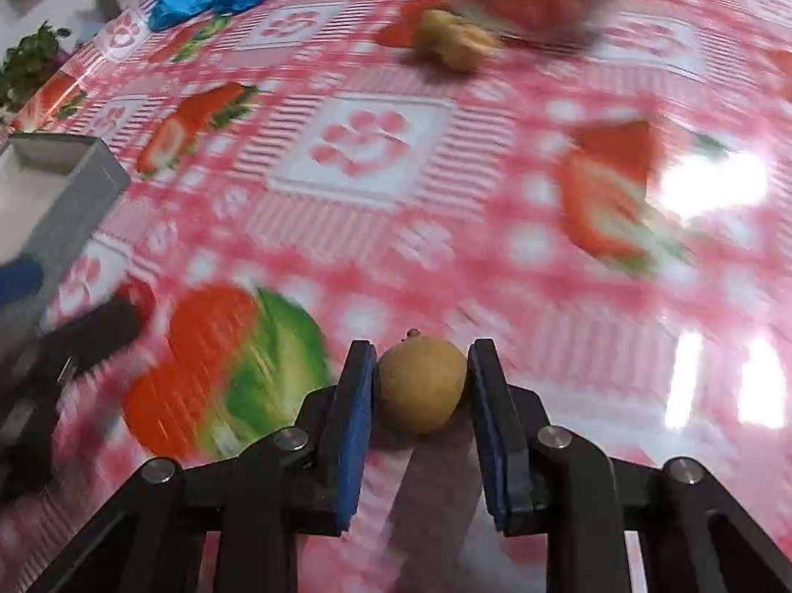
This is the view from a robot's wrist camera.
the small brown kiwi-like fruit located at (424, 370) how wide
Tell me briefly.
The breadth of the small brown kiwi-like fruit located at (424, 370) is about 0.9 in.
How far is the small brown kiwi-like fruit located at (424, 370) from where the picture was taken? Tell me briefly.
The small brown kiwi-like fruit located at (424, 370) sits 4.3 in from the camera.
